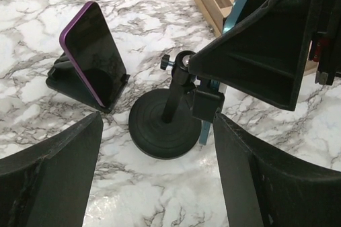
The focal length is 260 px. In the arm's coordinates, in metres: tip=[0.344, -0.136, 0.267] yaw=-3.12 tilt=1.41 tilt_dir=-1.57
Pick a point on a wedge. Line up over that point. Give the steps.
Wedge: pixel (63, 80)
Where the gripper would land: (138, 192)
Gap right in the image ≈ -0.128 m
Gap up in the image ≈ 0.158 m
Image right, in the arm's axes = (cos(yaw), sin(yaw)) = (cos(-3.12), sin(-3.12)) = (-1.000, -0.022)
Image up, in the arm's axes = (-sin(yaw), cos(yaw)) = (0.022, -1.000)
Move = gap right * image right + gap up * image up = -0.128 * (-1.000, -0.022) + 0.158 * (0.022, -1.000) = (0.131, -0.155) m
Goal = tip + move = (0.344, -0.136) + (0.131, -0.155) = (0.475, -0.291) m
Length of the move = sqrt(0.131^2 + (-0.155)^2) = 0.203 m
Lined up already (within 0.02 m)? 0.203 >= 0.02, so no
